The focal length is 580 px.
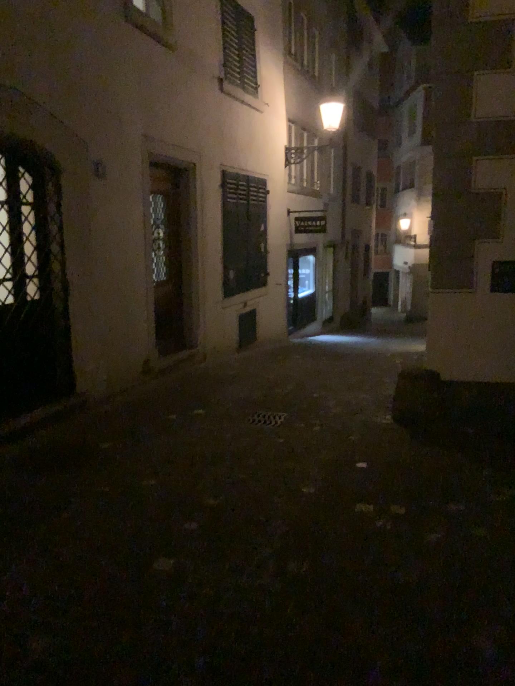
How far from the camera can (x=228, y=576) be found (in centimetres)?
278

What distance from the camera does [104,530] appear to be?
128 inches

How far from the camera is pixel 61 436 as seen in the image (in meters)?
4.82

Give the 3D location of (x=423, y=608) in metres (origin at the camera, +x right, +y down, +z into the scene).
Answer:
(0.71, 1.16, 2.45)

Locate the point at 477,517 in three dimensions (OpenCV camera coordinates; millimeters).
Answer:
(1258, 1036, 3277)

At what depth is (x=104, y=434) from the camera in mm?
4922

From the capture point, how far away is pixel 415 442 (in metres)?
4.59

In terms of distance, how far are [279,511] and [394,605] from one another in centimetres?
107

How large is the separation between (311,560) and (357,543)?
0.96ft

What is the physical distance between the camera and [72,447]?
4.58 meters

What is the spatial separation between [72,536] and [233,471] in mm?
1274

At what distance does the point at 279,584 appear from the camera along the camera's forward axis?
8.81 ft

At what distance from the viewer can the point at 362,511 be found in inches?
134

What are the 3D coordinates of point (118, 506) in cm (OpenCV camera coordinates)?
(-85, 105, 354)

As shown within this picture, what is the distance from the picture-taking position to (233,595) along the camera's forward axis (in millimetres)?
2611
